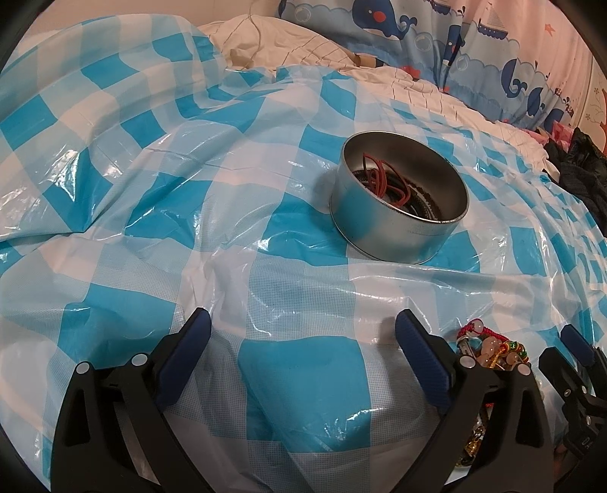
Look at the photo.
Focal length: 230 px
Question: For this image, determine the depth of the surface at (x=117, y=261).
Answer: 100mm

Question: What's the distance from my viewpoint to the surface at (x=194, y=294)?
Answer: 113mm

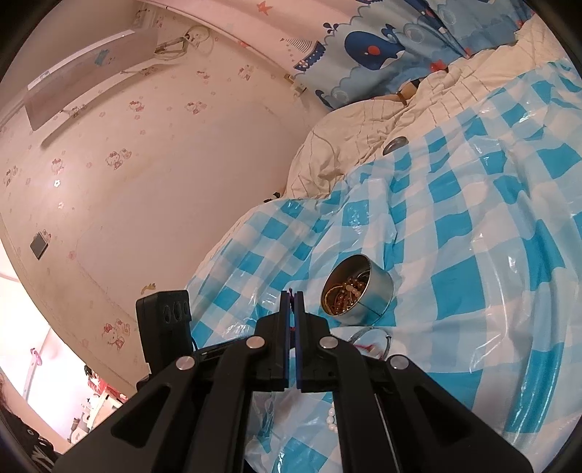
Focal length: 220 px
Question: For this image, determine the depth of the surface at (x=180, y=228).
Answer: 832mm

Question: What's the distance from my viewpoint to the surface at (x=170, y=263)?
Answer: 781mm

